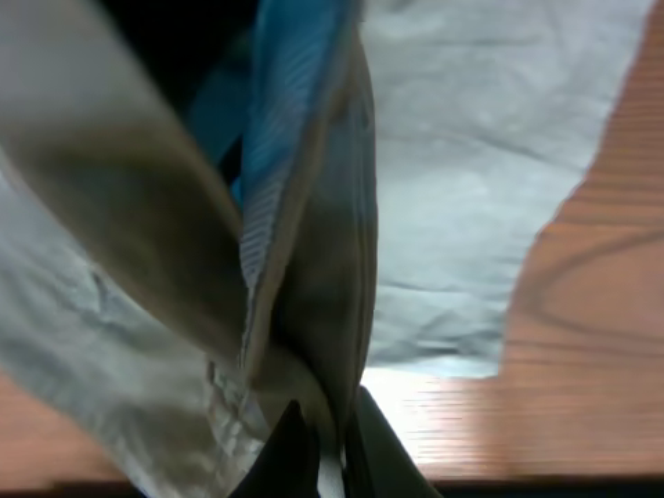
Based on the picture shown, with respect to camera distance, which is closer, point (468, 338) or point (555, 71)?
point (555, 71)

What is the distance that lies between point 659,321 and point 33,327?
396 millimetres

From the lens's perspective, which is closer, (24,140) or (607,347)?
(24,140)

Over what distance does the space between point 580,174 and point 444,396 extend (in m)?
0.16

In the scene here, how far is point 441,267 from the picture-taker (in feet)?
0.87

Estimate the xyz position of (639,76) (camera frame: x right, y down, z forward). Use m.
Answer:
(0.154, -0.086, 0.223)

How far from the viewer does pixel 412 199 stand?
249 millimetres

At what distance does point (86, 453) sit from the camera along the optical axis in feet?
1.07

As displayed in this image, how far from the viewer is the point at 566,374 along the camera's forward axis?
0.30 meters

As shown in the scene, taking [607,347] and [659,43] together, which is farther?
[607,347]

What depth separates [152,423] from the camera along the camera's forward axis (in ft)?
1.03

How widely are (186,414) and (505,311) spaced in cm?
22.6

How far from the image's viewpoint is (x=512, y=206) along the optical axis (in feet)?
0.82

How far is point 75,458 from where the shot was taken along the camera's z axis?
328mm

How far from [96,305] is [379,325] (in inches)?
7.04

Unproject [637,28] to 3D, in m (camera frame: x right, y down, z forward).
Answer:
(0.147, -0.107, 0.214)

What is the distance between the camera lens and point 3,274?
268 mm

